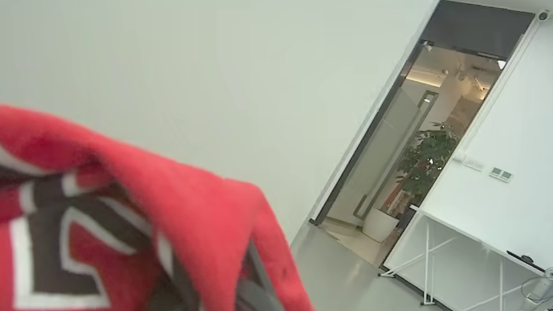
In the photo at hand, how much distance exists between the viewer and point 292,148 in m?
1.004

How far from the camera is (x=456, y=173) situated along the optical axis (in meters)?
3.843

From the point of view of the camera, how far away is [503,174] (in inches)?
142.62

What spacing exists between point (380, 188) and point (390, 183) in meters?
0.132

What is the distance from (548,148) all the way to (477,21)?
144.3 centimetres

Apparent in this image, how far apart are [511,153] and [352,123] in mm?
3011

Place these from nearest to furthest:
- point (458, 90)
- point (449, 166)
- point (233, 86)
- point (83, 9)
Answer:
1. point (83, 9)
2. point (233, 86)
3. point (449, 166)
4. point (458, 90)

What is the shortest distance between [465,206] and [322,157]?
3.019 meters

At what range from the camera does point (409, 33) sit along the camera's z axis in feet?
3.802

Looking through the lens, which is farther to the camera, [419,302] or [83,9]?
[419,302]

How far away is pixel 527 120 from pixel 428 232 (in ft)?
3.924

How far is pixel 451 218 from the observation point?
3.749 m

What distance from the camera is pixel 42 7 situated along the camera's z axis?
0.483 meters

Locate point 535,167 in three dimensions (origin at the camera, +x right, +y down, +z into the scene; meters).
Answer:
(2.021, 0.110, 3.516)

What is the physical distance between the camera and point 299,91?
927 mm

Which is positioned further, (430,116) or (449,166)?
(430,116)

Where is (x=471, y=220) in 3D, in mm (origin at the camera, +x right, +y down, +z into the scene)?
(1629, 564, 3659)

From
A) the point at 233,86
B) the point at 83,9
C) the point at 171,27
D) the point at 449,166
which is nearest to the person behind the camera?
the point at 83,9

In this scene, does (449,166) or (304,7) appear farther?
(449,166)

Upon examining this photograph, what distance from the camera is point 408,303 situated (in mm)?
3391

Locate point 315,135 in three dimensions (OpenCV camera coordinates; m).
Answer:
(0.093, -0.049, 1.046)

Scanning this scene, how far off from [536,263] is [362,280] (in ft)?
4.151

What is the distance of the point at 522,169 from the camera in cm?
355.6
